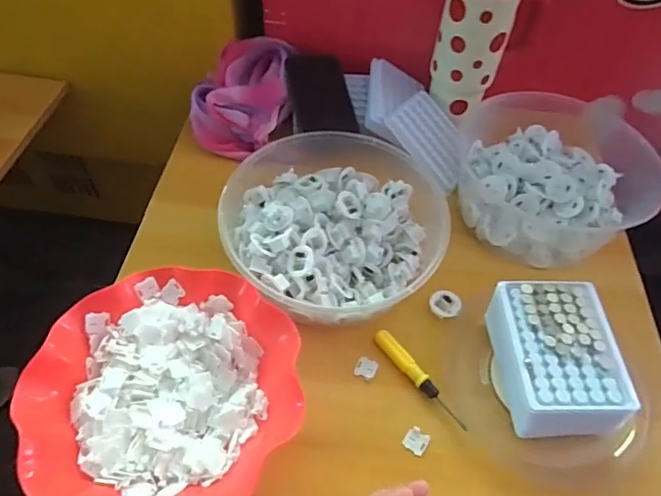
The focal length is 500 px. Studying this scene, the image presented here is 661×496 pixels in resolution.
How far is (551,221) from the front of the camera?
0.595 meters

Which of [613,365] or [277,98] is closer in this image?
[613,365]

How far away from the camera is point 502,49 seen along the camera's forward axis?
24.77 inches

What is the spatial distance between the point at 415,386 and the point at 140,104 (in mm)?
1049

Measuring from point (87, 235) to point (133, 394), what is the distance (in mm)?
957

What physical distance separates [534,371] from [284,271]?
0.827ft

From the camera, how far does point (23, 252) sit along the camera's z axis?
1.163 metres

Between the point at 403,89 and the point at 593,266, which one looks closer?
the point at 593,266

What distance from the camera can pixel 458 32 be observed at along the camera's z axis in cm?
60.4

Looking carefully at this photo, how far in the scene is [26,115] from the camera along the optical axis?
84.8cm

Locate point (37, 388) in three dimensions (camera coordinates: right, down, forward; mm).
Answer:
(-249, 120, 430)

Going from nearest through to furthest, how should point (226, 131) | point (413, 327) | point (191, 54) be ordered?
point (413, 327) < point (226, 131) < point (191, 54)

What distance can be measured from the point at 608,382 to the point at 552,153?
0.308 meters

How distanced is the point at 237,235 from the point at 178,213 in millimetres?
141

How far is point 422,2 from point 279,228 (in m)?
0.449

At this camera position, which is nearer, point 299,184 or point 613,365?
point 613,365

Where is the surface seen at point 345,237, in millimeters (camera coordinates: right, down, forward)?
(17, -11, 541)

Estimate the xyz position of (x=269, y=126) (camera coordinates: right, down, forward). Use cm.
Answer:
(-7.7, -15.5, 64.0)

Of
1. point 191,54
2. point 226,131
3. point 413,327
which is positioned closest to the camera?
point 413,327

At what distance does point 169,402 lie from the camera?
44.3 cm

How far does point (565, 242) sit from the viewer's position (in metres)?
0.591

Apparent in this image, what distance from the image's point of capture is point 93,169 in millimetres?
1252

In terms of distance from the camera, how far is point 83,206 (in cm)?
127.2
